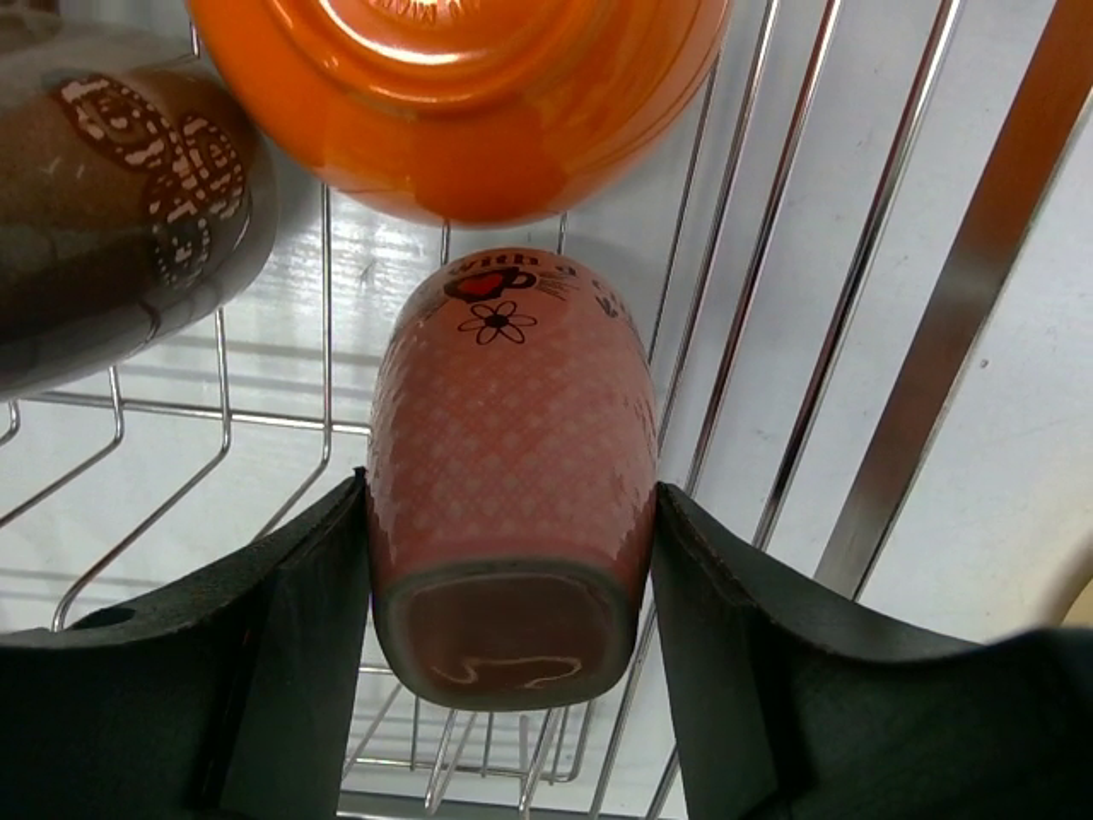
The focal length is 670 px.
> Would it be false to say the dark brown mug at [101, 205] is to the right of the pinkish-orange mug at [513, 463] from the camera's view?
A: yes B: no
A
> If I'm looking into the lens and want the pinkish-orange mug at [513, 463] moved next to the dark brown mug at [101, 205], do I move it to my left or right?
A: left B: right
B
